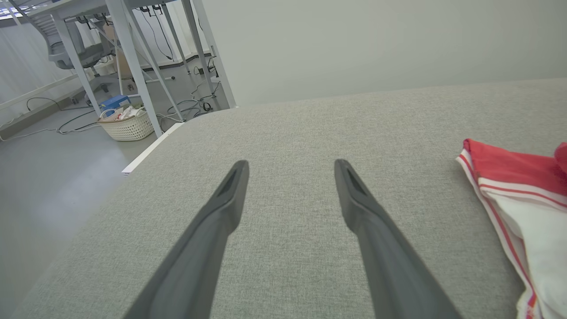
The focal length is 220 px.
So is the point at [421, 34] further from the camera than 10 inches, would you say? Yes
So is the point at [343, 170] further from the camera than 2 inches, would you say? Yes
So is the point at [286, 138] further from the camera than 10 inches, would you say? Yes
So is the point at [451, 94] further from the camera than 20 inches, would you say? No
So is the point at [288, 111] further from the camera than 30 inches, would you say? No
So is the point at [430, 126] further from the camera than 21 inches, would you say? No
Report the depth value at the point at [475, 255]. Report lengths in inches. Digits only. 6.5
